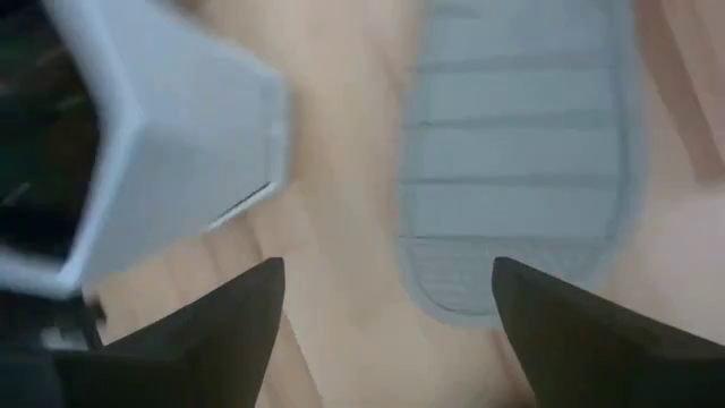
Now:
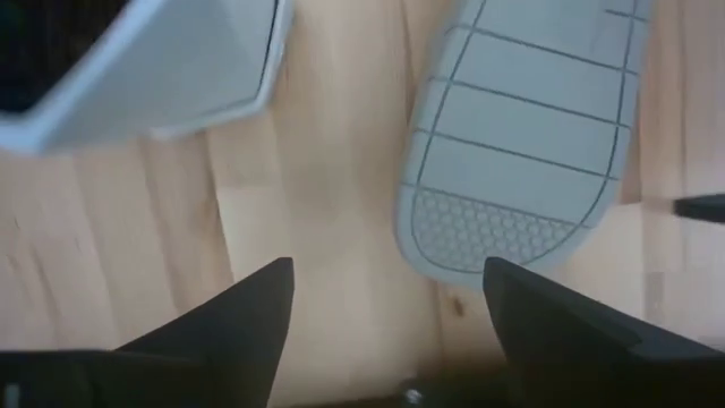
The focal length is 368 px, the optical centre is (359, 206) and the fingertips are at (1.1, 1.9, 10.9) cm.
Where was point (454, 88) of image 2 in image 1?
[422, 132]
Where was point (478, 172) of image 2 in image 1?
[469, 210]
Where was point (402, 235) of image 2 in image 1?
[409, 286]
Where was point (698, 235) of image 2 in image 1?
out of view
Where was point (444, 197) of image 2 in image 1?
[440, 242]
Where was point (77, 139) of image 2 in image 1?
[114, 264]
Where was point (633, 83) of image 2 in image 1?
[634, 67]
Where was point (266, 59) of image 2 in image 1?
[269, 147]
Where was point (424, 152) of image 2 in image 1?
[404, 201]
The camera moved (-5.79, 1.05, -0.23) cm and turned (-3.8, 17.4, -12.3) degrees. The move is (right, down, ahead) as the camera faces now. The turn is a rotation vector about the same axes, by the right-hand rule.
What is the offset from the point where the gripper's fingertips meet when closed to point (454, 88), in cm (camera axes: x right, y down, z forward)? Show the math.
Match in image 1: (422, 132)
Lens distortion: small
Corrected for the turn = (422, 132) rotated by (3.8, -17.4, 12.3) degrees = (327, 111)
Parallax in x = 327 − 454 = -127 px
Pixels from centre = 327 − 359 = -32 px
Depth = (focal length × move right − pixels from centre × move ahead) / parallax = (368 × (-5.79) − (-32) × (-0.23)) / (-127) = (-2130.72 − 7.36) / (-127) = -2138.08 / (-127) = 16.8 cm
Right of the camera = (x − centre x) × depth / focal length = (454 − 359) × 16.8 / 368 = 4.3 cm
Down from the camera = (y − centre y) × depth / focal length = (88 − 206) × 16.8 / 368 = -5.4 cm
Offset = (right, down, depth) − fingertips = (4.3, -5.4, 16.8) − (1.1, 1.9, 10.9) = (3.2, -7.3, 5.9) cm
If I closed now, would that point be between the fingertips? no
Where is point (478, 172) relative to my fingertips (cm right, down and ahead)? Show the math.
Match in image 1: (469, 210)
Lens distortion: small
Corrected for the turn = (469, 210) rotated by (3.8, -17.4, 12.3) degrees = (354, 197)
Parallax in x = 354 − 478 = -124 px
Pixels from centre = 354 − 359 = -5 px
Depth = (focal length × move right − pixels from centre × move ahead) / parallax = (368 × (-5.79) − (-5) × (-0.23)) / (-124) = (-2130.72 − 1.15) / (-124) = -2131.87 / (-124) = 17.2 cm
Right of the camera = (x − centre x) × depth / focal length = (478 − 359) × 17.2 / 368 = 5.6 cm
Down from the camera = (y − centre y) × depth / focal length = (172 − 206) × 17.2 / 368 = -1.6 cm
Offset = (right, down, depth) − fingertips = (5.6, -1.6, 17.2) − (1.1, 1.9, 10.9) = (4.5, -3.5, 6.3) cm
If I closed now, would that point be between the fingertips? no
